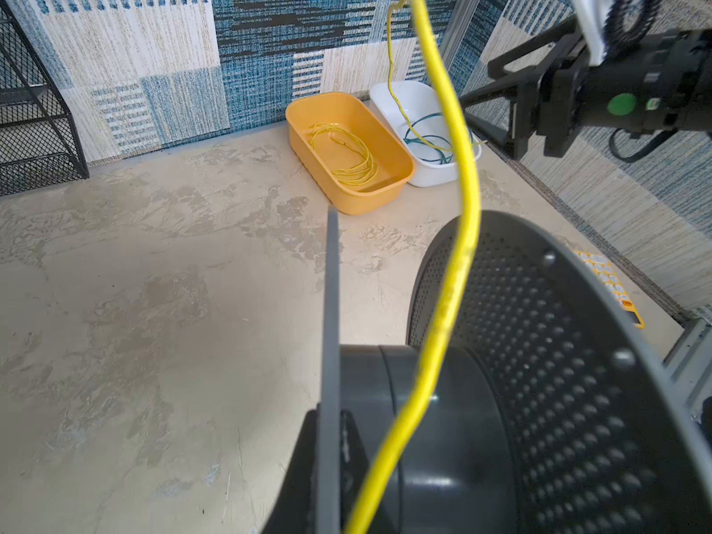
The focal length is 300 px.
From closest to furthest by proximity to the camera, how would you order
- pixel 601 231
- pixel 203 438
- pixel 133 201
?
1. pixel 203 438
2. pixel 133 201
3. pixel 601 231

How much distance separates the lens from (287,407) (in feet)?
1.18

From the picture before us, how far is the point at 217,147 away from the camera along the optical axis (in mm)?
531

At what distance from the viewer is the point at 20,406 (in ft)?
0.96

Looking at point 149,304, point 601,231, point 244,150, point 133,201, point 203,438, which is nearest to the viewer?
point 203,438

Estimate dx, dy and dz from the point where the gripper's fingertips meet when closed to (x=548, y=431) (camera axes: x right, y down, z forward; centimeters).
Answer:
(7.0, 0.1, 0.7)

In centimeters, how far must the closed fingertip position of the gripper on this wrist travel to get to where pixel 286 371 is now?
30.4

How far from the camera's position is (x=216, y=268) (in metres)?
0.42

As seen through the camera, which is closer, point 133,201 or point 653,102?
point 653,102

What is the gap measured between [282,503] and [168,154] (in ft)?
1.93

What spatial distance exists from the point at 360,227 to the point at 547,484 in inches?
17.32

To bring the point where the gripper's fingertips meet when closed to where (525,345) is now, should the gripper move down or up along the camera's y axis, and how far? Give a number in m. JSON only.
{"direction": "up", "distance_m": 0.022}

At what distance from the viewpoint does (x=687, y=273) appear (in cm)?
59.2

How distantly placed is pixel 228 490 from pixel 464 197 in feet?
1.19

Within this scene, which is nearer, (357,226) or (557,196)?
(357,226)

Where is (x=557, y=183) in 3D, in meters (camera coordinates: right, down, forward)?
(0.444, -0.175, 0.698)

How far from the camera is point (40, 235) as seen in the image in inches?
14.99

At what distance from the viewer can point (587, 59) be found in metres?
0.23

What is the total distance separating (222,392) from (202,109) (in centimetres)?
46.4

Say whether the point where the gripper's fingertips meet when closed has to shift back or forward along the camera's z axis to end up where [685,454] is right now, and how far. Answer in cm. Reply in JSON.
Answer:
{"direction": "back", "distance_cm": 2.5}

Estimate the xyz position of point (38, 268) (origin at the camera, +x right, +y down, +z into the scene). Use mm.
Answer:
(-421, 2, 361)

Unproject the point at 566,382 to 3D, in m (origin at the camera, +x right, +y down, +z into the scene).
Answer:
(0.064, 0.033, 0.098)

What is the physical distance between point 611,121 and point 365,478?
29.5 cm

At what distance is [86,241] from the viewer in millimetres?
392

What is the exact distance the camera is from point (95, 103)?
16.44 inches

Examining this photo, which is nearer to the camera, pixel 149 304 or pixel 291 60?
pixel 149 304

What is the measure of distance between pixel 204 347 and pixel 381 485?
0.36m
